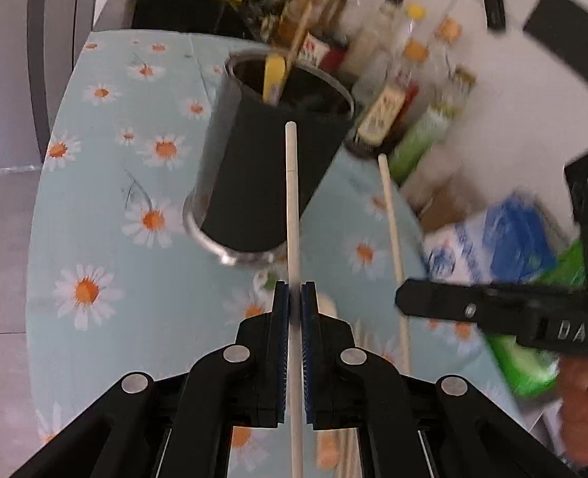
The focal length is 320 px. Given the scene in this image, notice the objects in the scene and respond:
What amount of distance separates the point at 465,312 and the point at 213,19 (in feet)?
3.681

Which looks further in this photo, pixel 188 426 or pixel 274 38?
pixel 274 38

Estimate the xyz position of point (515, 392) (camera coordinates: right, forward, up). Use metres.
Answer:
(0.288, 0.319, -0.209)

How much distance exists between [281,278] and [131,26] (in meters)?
0.641

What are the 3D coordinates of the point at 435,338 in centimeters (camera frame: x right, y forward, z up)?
(16.0, 33.3, -11.6)

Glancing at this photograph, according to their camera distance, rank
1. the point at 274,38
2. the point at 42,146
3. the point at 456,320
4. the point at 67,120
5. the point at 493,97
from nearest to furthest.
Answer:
the point at 456,320, the point at 67,120, the point at 493,97, the point at 274,38, the point at 42,146

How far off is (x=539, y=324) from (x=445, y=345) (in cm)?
25.9

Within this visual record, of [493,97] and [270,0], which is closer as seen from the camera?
[493,97]

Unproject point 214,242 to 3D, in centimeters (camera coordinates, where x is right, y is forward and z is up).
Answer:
(-7.3, 29.5, -0.4)

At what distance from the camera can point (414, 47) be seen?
14.00 inches

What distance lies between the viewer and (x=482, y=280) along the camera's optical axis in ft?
1.162

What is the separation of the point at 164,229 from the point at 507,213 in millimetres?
394

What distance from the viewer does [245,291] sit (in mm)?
289

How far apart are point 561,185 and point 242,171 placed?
0.378 metres

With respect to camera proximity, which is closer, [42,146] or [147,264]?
[147,264]

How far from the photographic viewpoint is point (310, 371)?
0.079 m

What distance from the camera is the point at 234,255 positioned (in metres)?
0.301

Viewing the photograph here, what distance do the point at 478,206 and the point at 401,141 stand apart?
0.533ft

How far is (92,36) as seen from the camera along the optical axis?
1.487 feet

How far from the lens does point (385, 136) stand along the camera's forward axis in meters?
0.474

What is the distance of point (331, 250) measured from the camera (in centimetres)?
35.5

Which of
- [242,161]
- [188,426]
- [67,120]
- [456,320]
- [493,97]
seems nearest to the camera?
[188,426]

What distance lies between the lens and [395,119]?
1.488 ft
